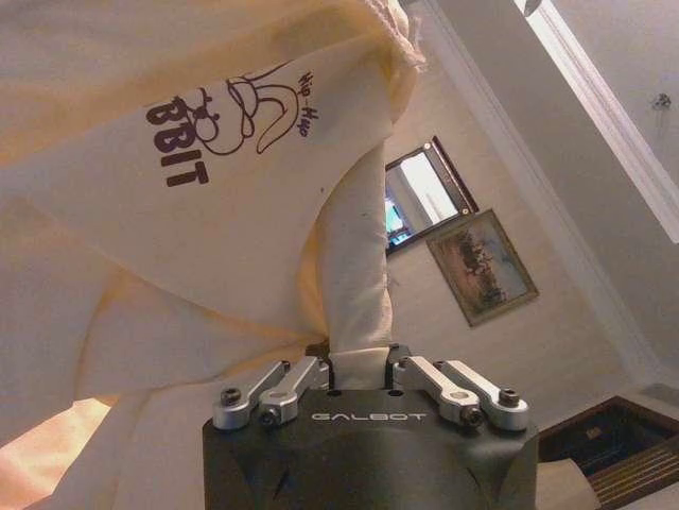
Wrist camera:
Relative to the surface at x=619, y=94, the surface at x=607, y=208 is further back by 1.5 ft.
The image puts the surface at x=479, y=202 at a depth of 11.7 ft.
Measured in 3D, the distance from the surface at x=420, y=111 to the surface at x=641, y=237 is 6.6 ft.
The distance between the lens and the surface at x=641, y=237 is 8.8 ft.
